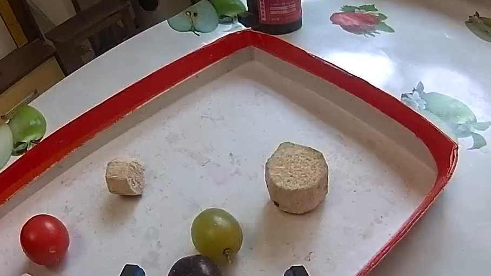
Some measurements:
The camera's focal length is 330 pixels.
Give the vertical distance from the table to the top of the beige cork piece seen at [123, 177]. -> 22 mm
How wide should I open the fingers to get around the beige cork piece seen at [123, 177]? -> 25 mm
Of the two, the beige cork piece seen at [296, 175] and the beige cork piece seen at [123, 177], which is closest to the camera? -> The beige cork piece seen at [296, 175]
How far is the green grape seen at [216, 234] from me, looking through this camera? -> 161 mm
